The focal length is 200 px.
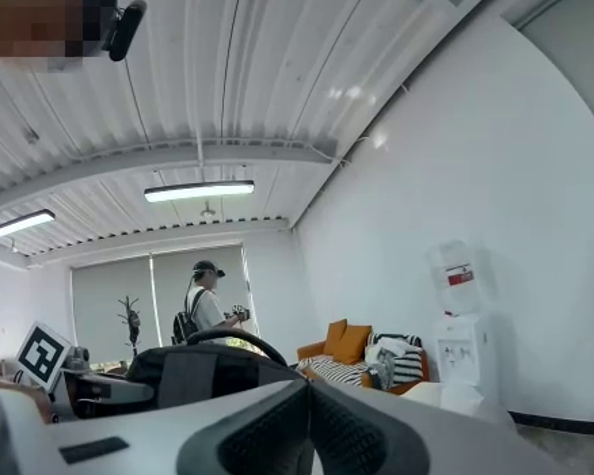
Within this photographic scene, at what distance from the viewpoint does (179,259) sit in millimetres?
3395

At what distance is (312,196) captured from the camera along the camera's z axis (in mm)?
3032

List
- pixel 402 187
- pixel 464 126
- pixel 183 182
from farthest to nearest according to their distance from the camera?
pixel 183 182 → pixel 402 187 → pixel 464 126

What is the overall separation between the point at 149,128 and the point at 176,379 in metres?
2.142

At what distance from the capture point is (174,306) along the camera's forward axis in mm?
3080

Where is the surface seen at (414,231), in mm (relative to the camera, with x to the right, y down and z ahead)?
(961, -77, 1550)

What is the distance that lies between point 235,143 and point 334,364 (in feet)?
8.580

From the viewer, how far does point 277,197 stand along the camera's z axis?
10.725 feet

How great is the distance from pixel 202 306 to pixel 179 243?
2407mm

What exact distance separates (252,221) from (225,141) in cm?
194.2

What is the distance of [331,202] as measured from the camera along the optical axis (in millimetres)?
2778

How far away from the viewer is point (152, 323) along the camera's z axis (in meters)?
2.873

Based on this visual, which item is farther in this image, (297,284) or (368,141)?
(297,284)

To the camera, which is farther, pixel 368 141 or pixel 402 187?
pixel 368 141

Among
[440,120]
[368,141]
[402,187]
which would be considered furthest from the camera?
[368,141]

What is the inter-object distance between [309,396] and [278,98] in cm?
208.1

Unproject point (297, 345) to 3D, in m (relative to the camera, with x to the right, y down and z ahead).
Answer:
(-0.008, 1.840, 3.197)

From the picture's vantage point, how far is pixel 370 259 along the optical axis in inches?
81.96

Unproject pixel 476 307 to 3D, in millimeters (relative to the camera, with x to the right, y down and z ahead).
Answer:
(1037, 362, 884)

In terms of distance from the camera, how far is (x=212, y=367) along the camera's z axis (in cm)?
23.2

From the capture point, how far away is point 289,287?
3.592 metres

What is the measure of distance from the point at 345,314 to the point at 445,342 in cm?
168.1
